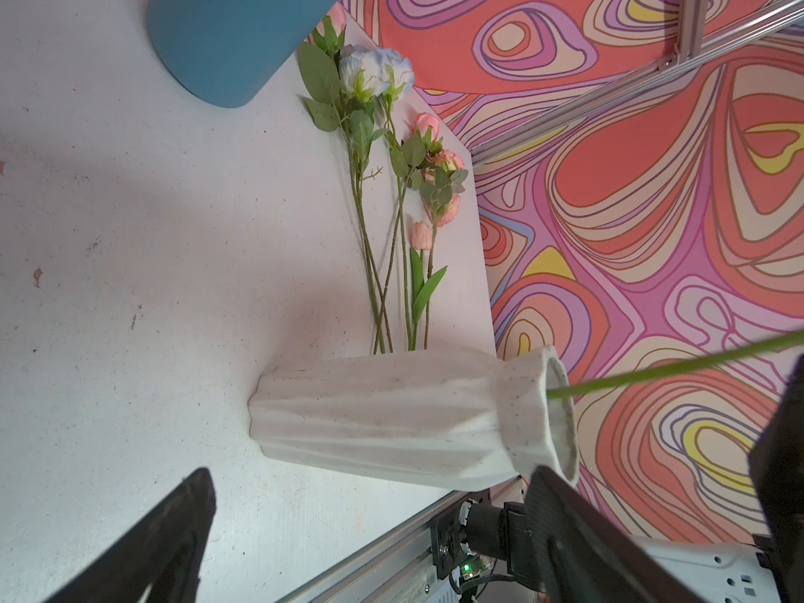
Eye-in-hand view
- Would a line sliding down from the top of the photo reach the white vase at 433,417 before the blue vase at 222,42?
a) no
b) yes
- a
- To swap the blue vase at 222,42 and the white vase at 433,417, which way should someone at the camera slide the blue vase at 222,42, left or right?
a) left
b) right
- b
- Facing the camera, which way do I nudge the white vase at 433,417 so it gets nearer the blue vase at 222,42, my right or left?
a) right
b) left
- a
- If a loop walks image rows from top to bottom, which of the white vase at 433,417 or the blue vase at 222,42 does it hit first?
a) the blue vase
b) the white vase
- a
